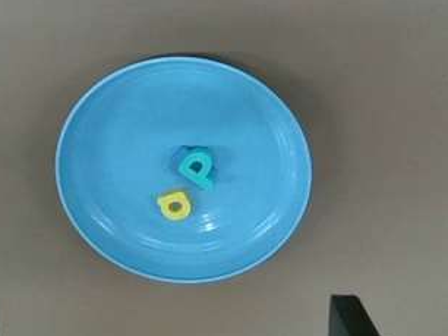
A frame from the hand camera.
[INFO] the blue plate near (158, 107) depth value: 17 inches
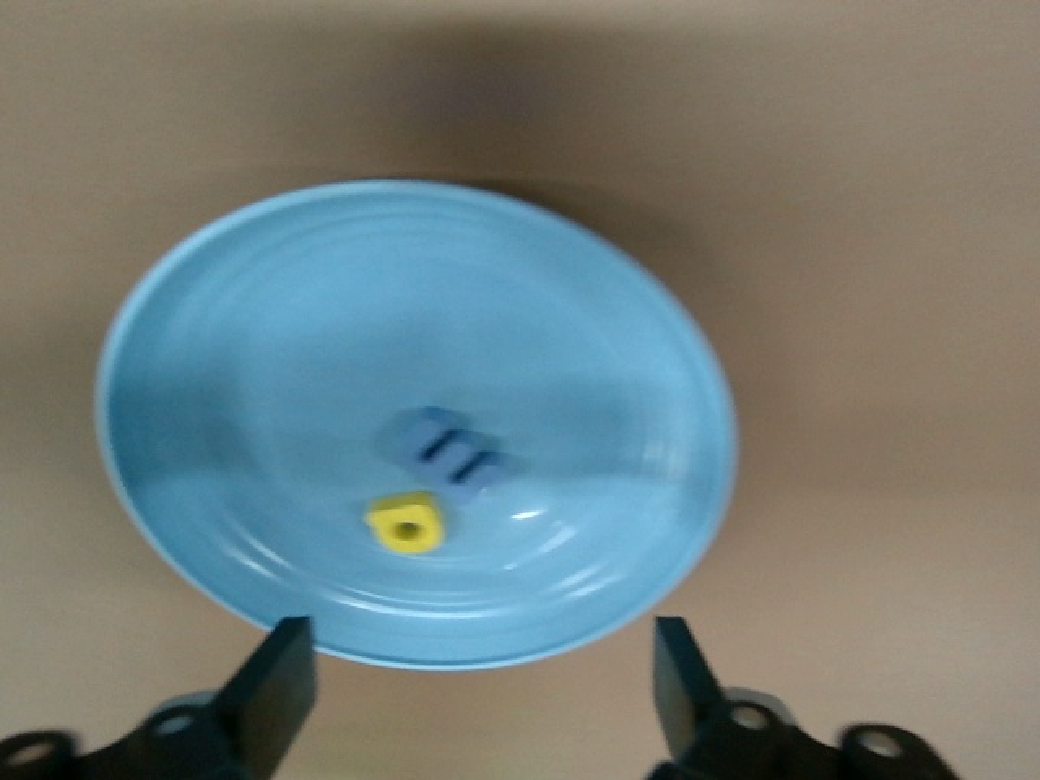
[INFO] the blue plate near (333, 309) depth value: 8 inches
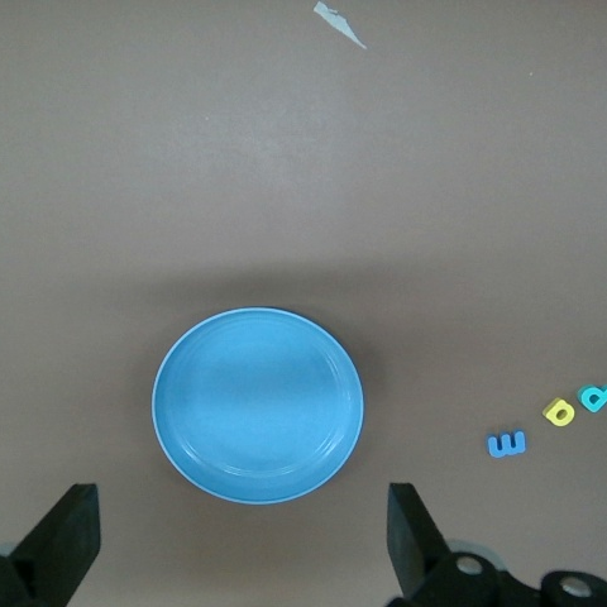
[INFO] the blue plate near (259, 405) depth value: 19 inches
